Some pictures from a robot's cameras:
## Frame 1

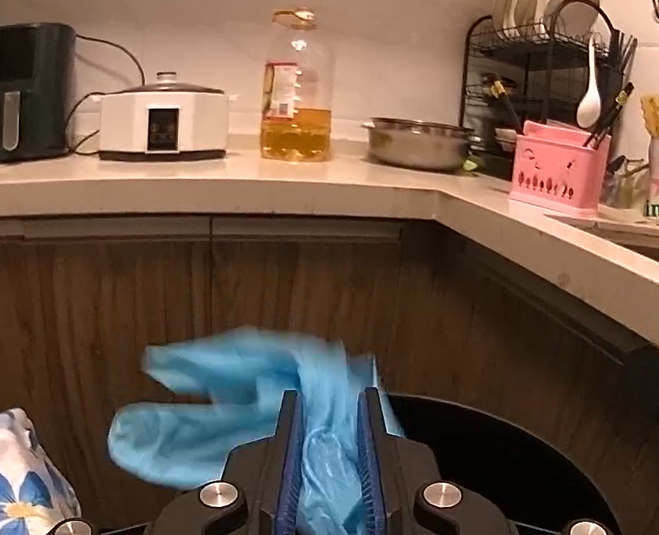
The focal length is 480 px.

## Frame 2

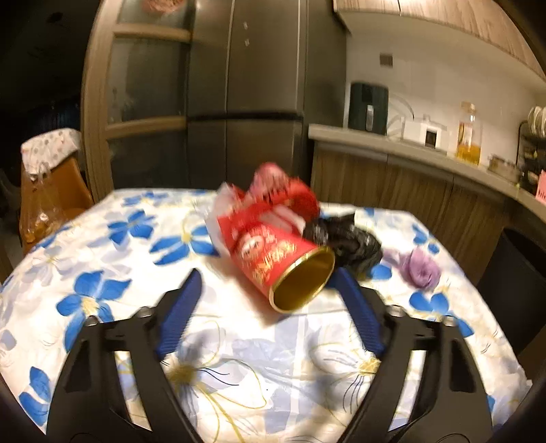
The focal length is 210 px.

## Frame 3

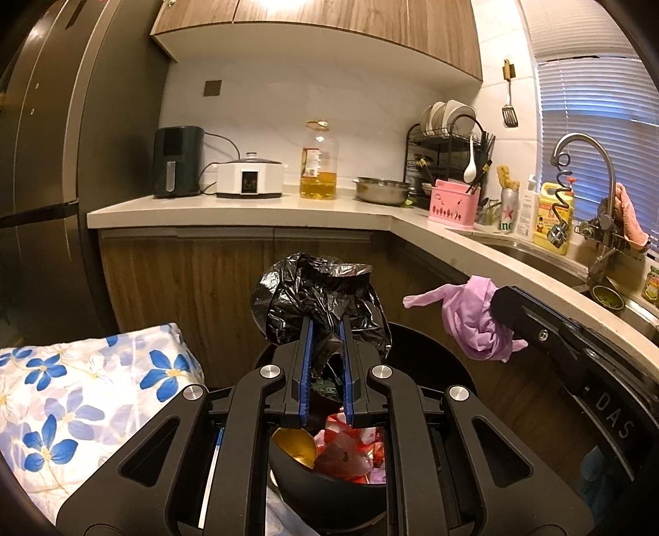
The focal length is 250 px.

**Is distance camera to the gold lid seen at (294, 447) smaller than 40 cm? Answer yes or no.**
Yes.

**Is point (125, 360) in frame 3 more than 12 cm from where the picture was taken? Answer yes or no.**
Yes.

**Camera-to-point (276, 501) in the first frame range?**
7.4 cm.

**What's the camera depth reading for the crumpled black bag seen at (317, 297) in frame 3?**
13.2 cm.

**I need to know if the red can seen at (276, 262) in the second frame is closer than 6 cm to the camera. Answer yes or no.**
No.

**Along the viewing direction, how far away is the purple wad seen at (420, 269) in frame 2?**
18.3 cm.

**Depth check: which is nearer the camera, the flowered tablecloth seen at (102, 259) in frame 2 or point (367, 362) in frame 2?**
Point (367, 362) in frame 2.

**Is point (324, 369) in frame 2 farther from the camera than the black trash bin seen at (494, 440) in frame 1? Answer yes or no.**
No.

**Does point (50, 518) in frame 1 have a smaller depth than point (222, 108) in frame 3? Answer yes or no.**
Yes.

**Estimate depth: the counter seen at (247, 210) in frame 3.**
63.9 cm.

